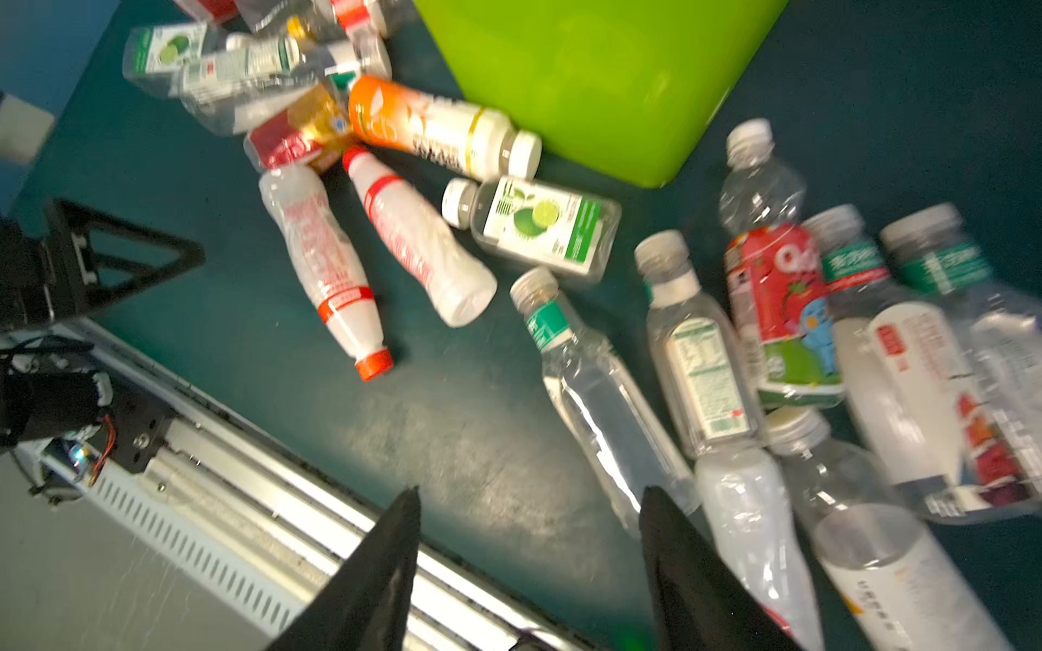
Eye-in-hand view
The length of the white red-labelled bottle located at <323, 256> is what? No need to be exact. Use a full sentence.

Measured end to end, the white red-labelled bottle located at <323, 256> is approximately 21 cm.

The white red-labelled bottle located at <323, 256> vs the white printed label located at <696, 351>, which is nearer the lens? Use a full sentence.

Of the white red-labelled bottle located at <323, 256> and the white printed label located at <696, 351>, the one in front from the camera's view is the white printed label.

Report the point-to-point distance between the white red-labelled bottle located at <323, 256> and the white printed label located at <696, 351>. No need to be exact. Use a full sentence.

The direct distance between the white red-labelled bottle located at <323, 256> and the white printed label located at <696, 351> works out to 32 cm.

